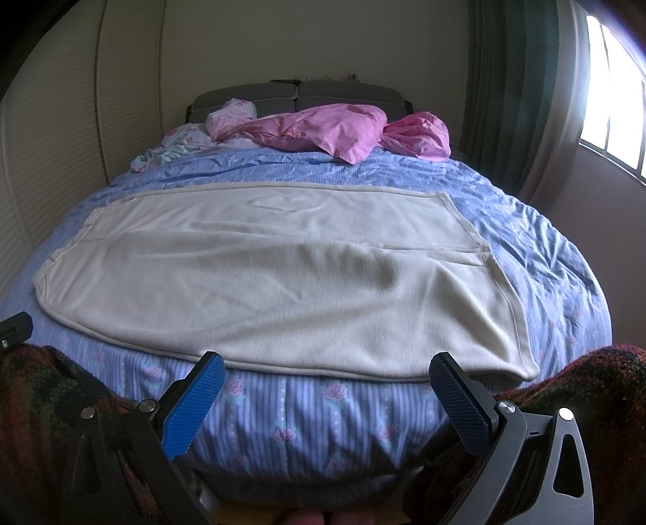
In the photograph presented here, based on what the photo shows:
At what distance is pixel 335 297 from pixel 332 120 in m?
0.69

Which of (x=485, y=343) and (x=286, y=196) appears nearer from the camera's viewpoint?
(x=485, y=343)

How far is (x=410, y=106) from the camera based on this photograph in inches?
66.38

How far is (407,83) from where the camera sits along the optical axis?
163.9 cm

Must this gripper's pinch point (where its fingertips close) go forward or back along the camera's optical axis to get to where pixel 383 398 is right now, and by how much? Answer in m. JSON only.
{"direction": "forward", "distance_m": 0.093}

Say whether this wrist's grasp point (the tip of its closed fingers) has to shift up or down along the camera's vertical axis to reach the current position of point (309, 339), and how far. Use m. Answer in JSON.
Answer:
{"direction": "down", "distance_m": 0.028}

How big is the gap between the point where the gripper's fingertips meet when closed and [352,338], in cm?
13.5

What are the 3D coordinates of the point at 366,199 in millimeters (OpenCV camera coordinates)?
(82, -161, 495)

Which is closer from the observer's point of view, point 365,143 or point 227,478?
point 227,478

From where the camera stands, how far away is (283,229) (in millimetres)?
383

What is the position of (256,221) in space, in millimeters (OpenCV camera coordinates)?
(-119, -94, 400)

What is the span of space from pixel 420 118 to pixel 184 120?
2.16 m

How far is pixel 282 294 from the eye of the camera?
290 millimetres

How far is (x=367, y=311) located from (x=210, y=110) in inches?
83.81

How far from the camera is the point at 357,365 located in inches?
9.33

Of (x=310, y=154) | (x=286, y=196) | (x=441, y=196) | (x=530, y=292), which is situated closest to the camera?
(x=530, y=292)

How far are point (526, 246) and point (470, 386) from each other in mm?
527

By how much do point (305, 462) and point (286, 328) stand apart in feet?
0.48

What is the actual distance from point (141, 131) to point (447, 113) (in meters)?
2.81

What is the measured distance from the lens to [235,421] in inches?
7.90

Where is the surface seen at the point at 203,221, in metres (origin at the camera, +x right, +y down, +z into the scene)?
(-0.225, -0.102, 0.404)

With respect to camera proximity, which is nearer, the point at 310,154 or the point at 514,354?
the point at 514,354

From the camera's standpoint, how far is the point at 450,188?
0.60 m

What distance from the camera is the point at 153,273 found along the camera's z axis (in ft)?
0.96

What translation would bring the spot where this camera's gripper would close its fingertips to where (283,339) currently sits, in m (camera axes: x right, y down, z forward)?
(-0.046, 0.027, 0.120)

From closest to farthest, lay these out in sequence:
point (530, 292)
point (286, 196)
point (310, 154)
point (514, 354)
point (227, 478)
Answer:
point (227, 478)
point (514, 354)
point (530, 292)
point (286, 196)
point (310, 154)

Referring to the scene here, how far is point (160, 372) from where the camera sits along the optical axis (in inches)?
8.36
